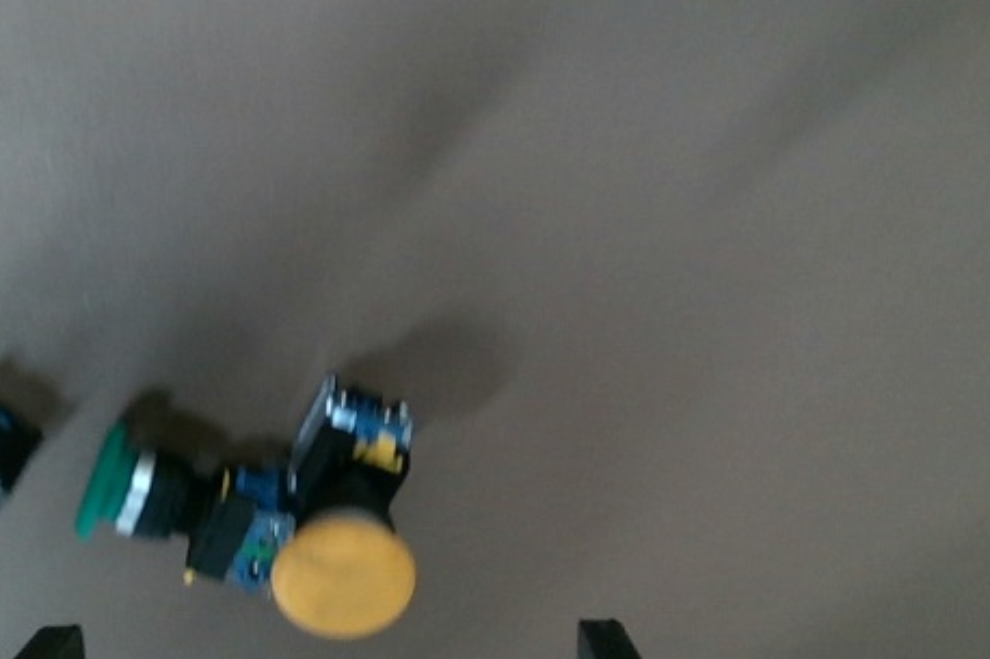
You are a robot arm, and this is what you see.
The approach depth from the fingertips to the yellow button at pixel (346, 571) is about 55 mm.
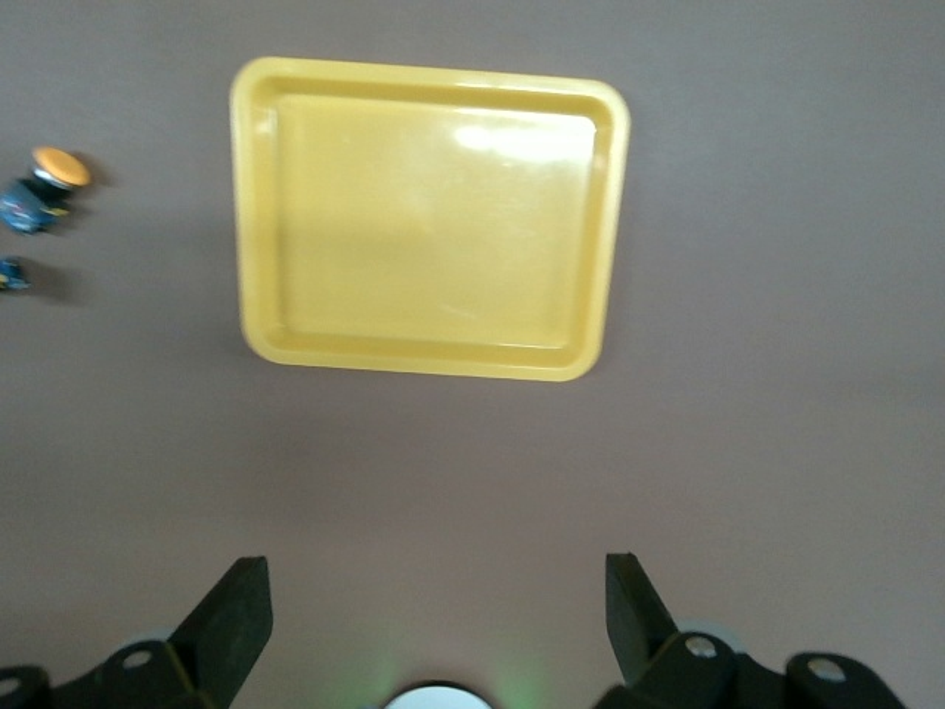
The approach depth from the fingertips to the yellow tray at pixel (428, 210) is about 382 mm.
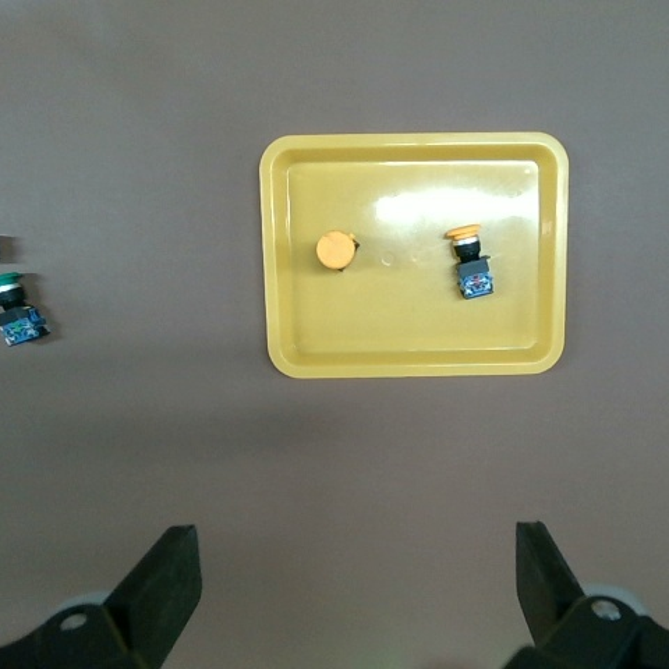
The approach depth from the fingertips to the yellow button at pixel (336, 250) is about 396 mm.
